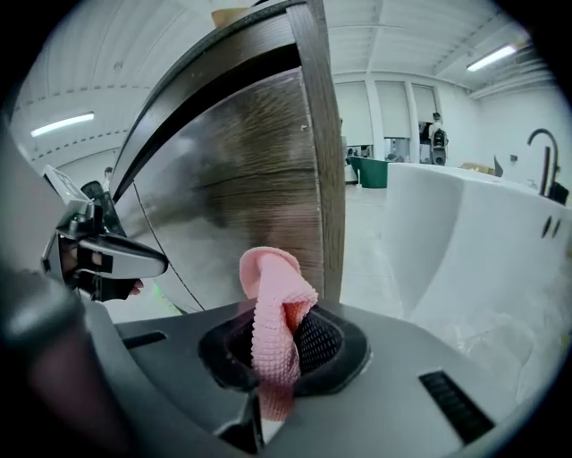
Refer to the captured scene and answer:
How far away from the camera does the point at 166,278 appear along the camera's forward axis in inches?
13.60

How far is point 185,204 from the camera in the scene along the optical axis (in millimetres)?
156

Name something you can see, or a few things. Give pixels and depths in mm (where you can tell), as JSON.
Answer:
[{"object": "dark wood-grain cabinet door", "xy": [240, 179], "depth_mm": 117}, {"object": "pink cloth", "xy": [276, 319]}]

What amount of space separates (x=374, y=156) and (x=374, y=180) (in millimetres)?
920

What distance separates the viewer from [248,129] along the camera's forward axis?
94 mm

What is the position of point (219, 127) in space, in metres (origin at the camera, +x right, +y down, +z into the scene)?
(-0.061, -0.092, 0.099)

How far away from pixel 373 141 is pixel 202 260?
3.826 m

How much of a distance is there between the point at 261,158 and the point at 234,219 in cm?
7.0

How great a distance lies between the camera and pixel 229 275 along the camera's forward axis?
19.6 cm

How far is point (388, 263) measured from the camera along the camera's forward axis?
0.727m

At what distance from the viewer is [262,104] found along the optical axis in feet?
0.268

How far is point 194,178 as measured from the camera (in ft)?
0.435

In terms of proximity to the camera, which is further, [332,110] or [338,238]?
[338,238]

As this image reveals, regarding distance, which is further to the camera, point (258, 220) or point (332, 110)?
point (258, 220)

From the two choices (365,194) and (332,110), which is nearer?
(332,110)

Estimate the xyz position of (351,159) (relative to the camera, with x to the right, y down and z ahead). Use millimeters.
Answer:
(1343, -1427, 2474)

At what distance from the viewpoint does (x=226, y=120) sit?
9.5 cm

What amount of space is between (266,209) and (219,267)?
0.136m
